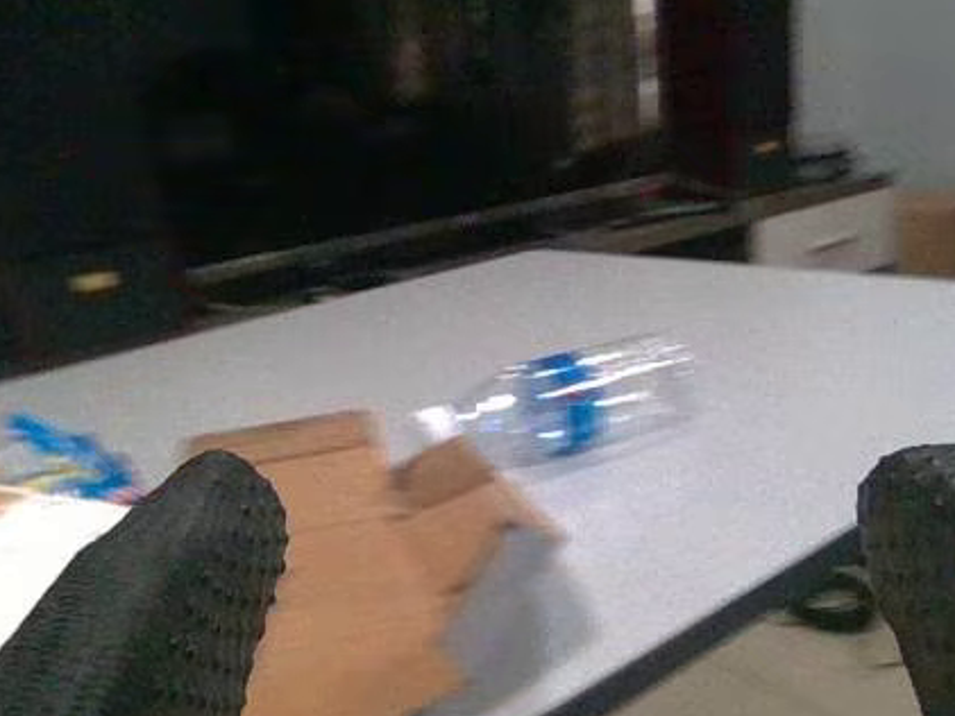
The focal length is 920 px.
the brown cardboard box at pixel (391,547) depth value:
41 cm
the plastic bottle at pixel (577,399) width (real):
5 cm
